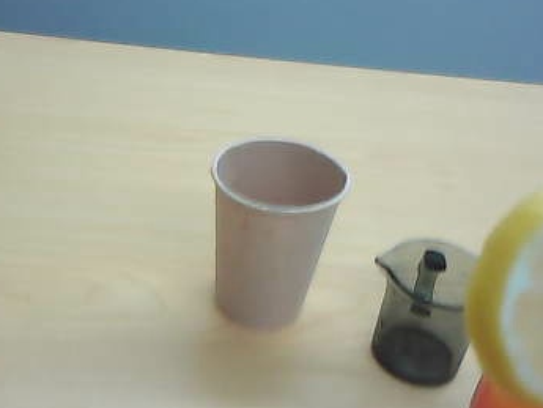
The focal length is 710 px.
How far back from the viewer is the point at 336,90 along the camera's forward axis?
710 mm

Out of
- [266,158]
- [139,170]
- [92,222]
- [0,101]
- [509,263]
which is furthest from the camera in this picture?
[0,101]

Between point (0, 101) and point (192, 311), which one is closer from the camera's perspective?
point (192, 311)

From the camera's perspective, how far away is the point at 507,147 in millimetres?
656

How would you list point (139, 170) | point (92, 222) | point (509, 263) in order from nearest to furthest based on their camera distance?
point (509, 263), point (92, 222), point (139, 170)

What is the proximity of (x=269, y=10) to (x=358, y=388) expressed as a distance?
45.6 centimetres

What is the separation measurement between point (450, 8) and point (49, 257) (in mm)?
499

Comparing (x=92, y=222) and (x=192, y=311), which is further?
(x=92, y=222)

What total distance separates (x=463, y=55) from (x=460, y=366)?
1.491 ft

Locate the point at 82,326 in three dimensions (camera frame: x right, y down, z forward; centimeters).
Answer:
(-10.5, 6.8, 39.5)

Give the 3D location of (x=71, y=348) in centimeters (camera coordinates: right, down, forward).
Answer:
(-10.7, 7.8, 38.0)

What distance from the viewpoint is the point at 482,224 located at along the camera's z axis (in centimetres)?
54.2

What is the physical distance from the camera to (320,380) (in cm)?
38.8

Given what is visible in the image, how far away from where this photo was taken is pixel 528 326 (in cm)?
13.8

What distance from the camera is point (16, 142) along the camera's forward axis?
0.547 metres

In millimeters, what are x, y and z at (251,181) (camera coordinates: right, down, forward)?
(-12, -13, 412)

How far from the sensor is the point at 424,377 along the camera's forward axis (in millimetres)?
392

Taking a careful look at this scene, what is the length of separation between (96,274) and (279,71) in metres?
0.364

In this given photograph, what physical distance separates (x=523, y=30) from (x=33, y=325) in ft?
1.946

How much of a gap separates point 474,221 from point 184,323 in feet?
0.820

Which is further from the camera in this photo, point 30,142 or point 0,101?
point 0,101

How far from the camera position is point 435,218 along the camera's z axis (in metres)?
0.540

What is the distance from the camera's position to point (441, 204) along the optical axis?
55.8 cm
